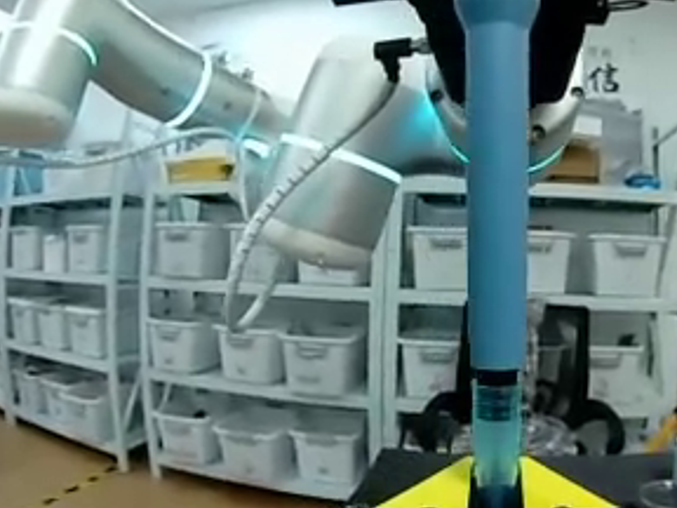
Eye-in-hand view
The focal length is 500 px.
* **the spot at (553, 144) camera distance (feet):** 1.0
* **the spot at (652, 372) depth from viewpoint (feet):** 6.1
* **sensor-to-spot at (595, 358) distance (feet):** 5.2
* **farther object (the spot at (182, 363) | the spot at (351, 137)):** spot at (182, 363)
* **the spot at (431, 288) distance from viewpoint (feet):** 6.0
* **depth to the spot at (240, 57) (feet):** 9.1
